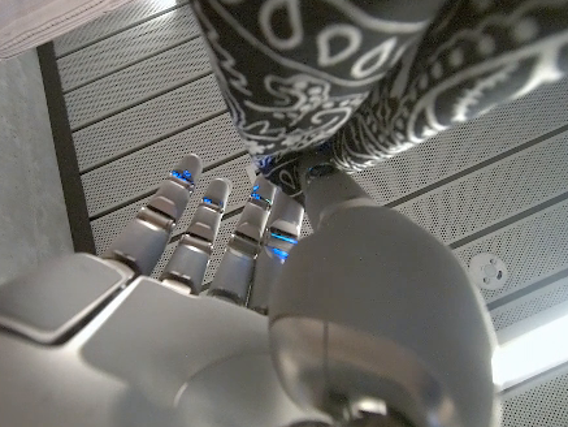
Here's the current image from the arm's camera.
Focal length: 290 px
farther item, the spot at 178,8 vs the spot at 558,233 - the spot at 178,8
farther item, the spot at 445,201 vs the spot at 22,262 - the spot at 445,201
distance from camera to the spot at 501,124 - 1183 millimeters
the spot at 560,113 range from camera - 1194 millimeters
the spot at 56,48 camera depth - 1310 millimeters
